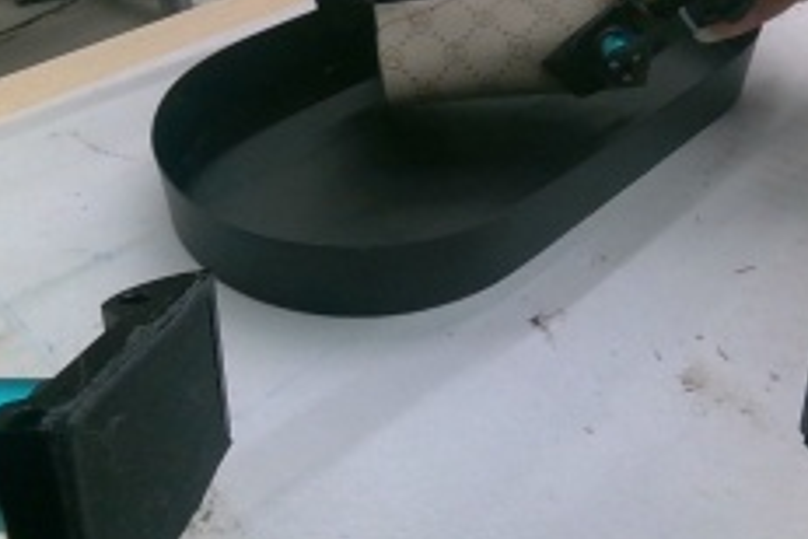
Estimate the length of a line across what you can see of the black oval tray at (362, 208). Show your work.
Physical span: about 18.3 cm
Edges: (158, 158), (640, 172)
Span in pixels = sqrt((640 - 158)^2 + (172 - 158)^2) = 482 px
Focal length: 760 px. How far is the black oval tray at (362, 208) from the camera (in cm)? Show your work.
Distance from the camera = focal length * physical span / span in pixels = 760 * 18.3 / 482 = 28.9 cm
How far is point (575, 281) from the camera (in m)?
0.263
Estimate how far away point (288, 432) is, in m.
0.216
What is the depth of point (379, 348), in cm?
23.9
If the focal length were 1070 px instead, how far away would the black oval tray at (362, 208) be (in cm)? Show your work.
Distance from the camera = focal length * physical span / span in pixels = 1070 * 18.3 / 482 = 40.6 cm
